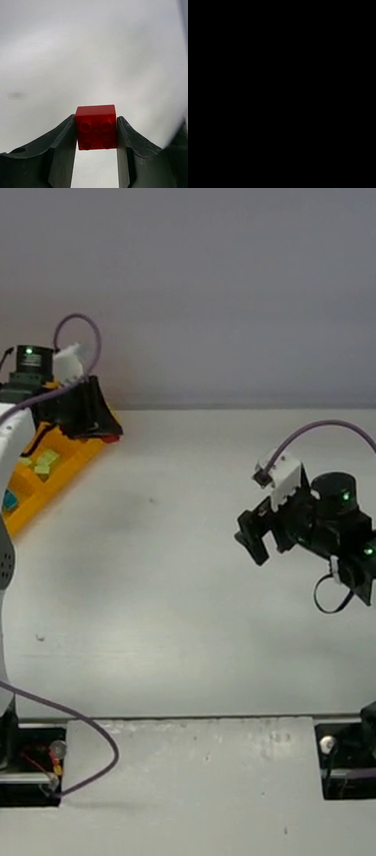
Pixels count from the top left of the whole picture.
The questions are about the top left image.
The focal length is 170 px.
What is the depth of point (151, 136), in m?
0.538
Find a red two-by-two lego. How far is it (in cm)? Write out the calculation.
Position in the image: (95, 128)
Endpoints: (94, 106), (97, 149)
Size in the image = sqrt((97 - 94)^2 + (149 - 106)^2) = 43 px
Physical size ≈ 3.5 cm
Depth = focal length * physical size / size in the image = 170 * 3.5 / 43 = 13.8 cm
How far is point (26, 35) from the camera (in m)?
0.266
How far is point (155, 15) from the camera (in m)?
0.496
